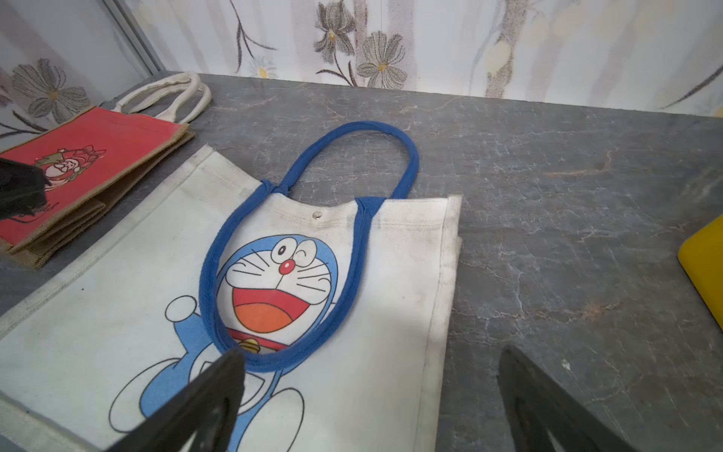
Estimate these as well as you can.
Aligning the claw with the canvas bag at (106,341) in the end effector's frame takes 232 mm to the left and 102 mm down.
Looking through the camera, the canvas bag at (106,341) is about 224 mm away.
